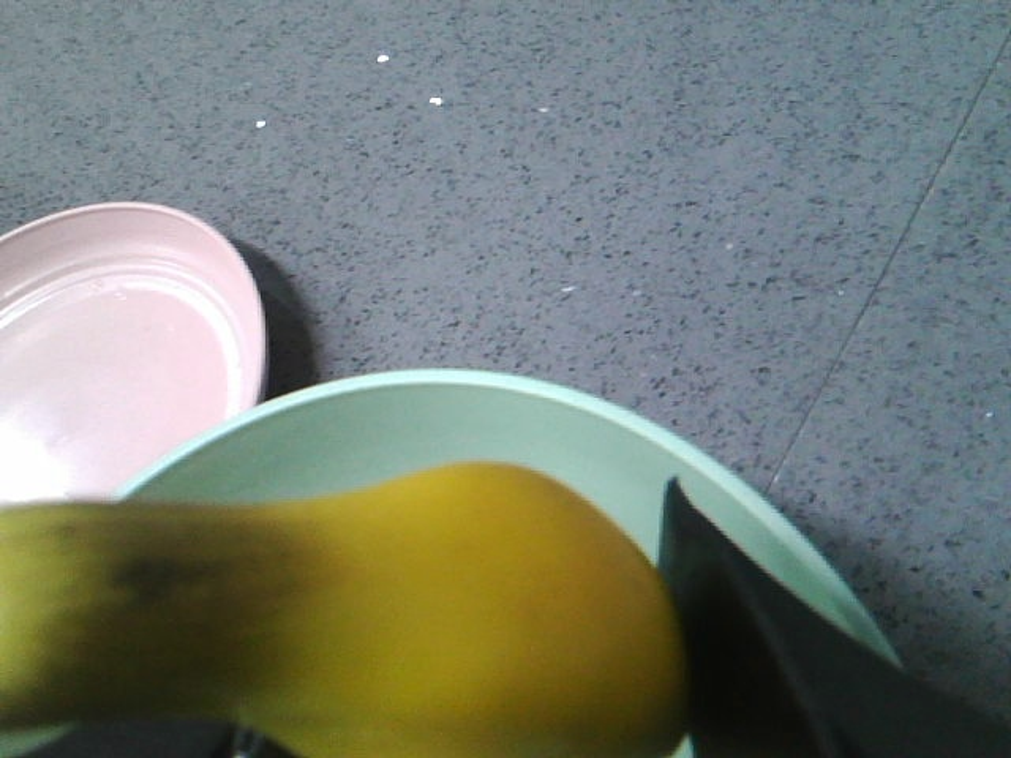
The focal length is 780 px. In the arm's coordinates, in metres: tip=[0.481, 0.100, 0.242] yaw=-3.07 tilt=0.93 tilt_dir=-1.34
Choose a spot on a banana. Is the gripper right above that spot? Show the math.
Banana: pixel (447, 611)
Going straight down, the gripper lands at: (520, 574)
Offset right in the picture ~ 0.003 m
Offset up in the picture ~ -0.016 m
Picture right, in the arm's axes = (cos(yaw), sin(yaw)) = (cos(-3.07), sin(-3.07)) = (-0.997, -0.072)
Picture up, in the arm's axes = (-sin(yaw), cos(yaw)) = (0.072, -0.997)
Move = offset right * picture right + offset up * picture up = 0.003 * (-0.997, -0.072) + (-0.016) * (0.072, -0.997) = (-0.004, 0.016) m
New position = tip + move = (0.481, 0.100) + (-0.004, 0.016) = (0.477, 0.116) m
Distance to move = sqrt((-0.004)**2 + 0.016**2) = 0.016 m
Lined up (within 0.02 m)? 0.016 < 0.02, so yes
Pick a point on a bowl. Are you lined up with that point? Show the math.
Bowl: pixel (364, 430)
Going straight down, the gripper lands at: (520, 574)
Offset right in the picture ~ -0.046 m
Offset up in the picture ~ 0.049 m
Picture right, in the arm's axes = (cos(yaw), sin(yaw)) = (cos(-3.07), sin(-3.07)) = (-0.997, -0.072)
Picture up, in the arm's axes = (-sin(yaw), cos(yaw)) = (0.072, -0.997)
Move = offset right * picture right + offset up * picture up = -0.046 * (-0.997, -0.072) + 0.049 * (0.072, -0.997) = (0.049, -0.046) m
New position = tip + move = (0.481, 0.100) + (0.049, -0.046) = (0.530, 0.054) m
Distance to move = sqrt(0.049**2 + (-0.046)**2) = 0.067 m
Lined up (within 0.02 m)? 0.067 >= 0.02, so no
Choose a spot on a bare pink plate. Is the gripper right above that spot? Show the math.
Bare pink plate: pixel (135, 332)
Going straight down, the gripper lands at: (520, 574)
Offset right in the picture ~ -0.180 m
Offset up in the picture ~ 0.144 m
Picture right, in the arm's axes = (cos(yaw), sin(yaw)) = (cos(-3.07), sin(-3.07)) = (-0.997, -0.072)
Picture up, in the arm's axes = (-sin(yaw), cos(yaw)) = (0.072, -0.997)
Move = offset right * picture right + offset up * picture up = -0.180 * (-0.997, -0.072) + 0.144 * (0.072, -0.997) = (0.190, -0.131) m
New position = tip + move = (0.481, 0.100) + (0.190, -0.131) = (0.671, -0.031) m
Distance to move = sqrt(0.190**2 + (-0.131)**2) = 0.231 m
Lined up (within 0.02 m)? 0.231 >= 0.02, so no
